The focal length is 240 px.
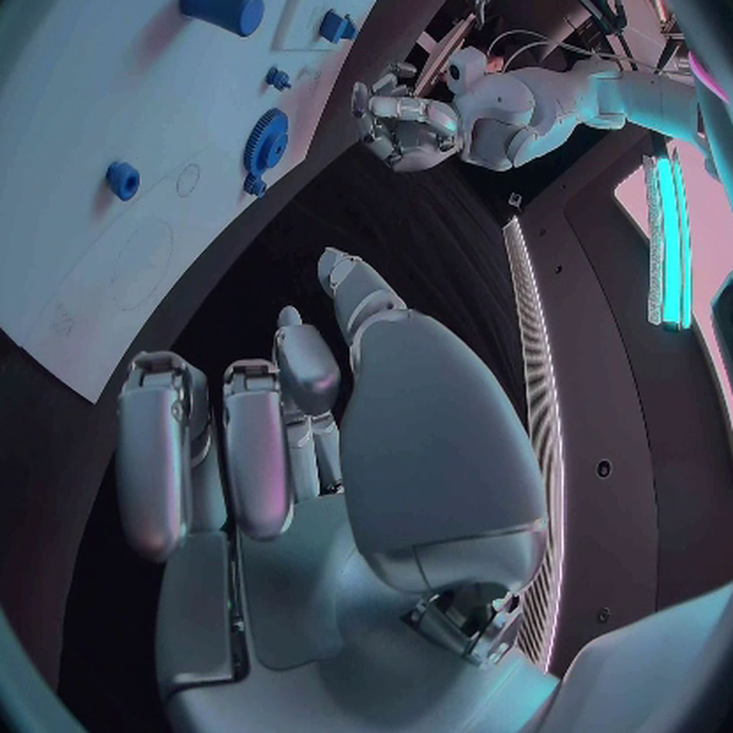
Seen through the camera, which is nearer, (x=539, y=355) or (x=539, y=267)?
(x=539, y=355)

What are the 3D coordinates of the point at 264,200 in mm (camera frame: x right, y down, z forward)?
(-155, -202, 305)

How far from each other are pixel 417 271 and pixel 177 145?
110.3 centimetres

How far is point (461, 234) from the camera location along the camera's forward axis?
5.391ft

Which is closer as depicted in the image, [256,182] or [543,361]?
[256,182]

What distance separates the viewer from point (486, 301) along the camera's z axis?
5.010 feet

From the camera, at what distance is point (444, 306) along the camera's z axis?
1152 millimetres

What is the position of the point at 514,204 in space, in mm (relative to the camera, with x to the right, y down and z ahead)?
(1846, -1574, 2321)

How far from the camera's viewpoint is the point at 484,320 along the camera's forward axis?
140.3 cm

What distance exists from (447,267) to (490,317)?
44.7 cm

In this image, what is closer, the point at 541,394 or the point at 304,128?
the point at 304,128

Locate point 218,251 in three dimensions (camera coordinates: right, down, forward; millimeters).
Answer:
(-195, -120, 259)

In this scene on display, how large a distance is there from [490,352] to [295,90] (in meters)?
1.434

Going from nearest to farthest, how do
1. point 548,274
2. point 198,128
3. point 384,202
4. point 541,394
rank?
1. point 198,128
2. point 384,202
3. point 541,394
4. point 548,274

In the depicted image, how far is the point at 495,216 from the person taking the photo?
247.1cm

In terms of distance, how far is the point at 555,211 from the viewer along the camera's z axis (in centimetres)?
192.4

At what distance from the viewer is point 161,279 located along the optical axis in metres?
0.156

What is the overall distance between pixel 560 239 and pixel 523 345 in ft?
3.457

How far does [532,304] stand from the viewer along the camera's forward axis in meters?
1.834

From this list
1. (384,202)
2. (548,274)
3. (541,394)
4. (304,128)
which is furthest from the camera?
(548,274)

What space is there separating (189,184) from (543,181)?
3.540 meters

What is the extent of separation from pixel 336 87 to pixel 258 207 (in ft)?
0.627

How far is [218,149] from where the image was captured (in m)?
0.136
